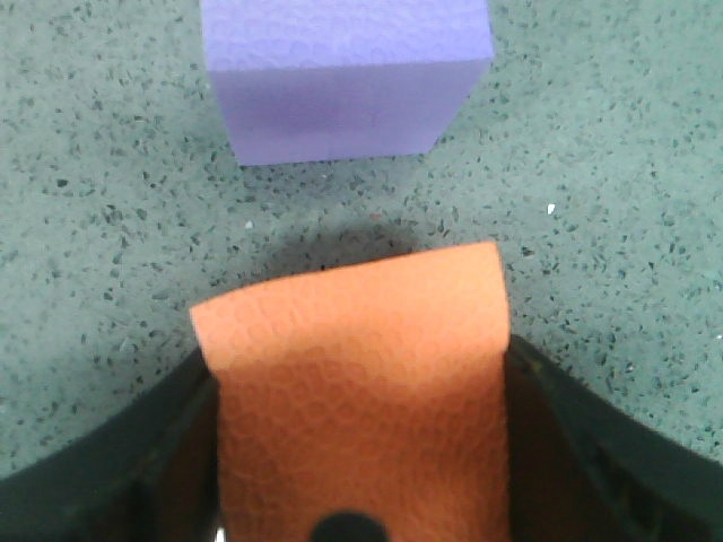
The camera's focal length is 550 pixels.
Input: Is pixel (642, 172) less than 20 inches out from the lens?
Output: yes
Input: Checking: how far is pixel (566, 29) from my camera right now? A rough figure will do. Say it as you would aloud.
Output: seven inches
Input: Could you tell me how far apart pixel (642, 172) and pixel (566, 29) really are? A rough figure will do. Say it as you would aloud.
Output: two inches
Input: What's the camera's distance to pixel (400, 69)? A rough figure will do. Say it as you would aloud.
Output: five inches
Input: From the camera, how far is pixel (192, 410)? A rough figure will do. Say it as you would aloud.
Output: three inches
